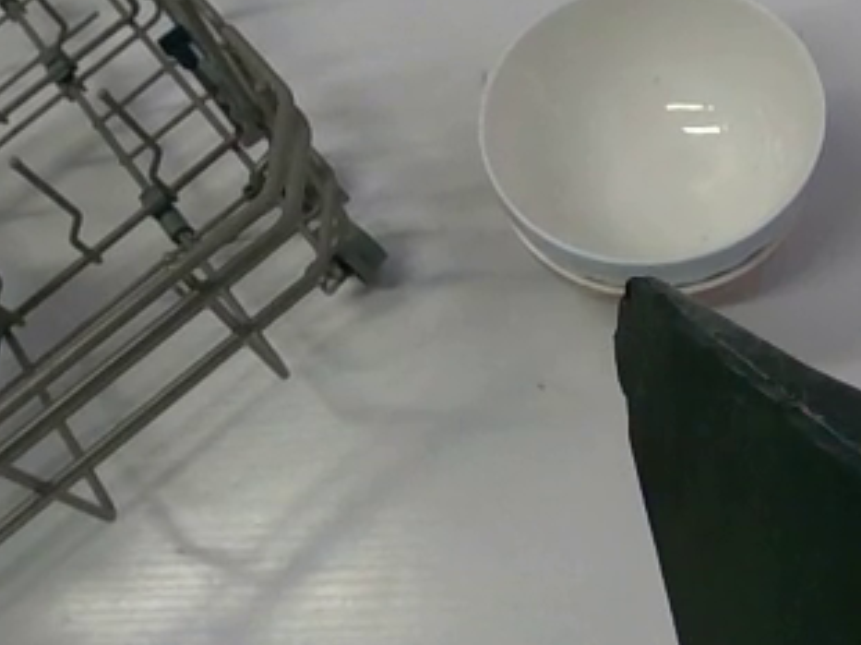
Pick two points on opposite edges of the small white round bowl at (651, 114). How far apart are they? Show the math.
Real size ~ 11.9 cm
Edges: (480, 135), (823, 135)
Apparent size = 823 - 480 = 343 px
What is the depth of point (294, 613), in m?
0.422
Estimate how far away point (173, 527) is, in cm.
45.2
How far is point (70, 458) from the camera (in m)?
0.479
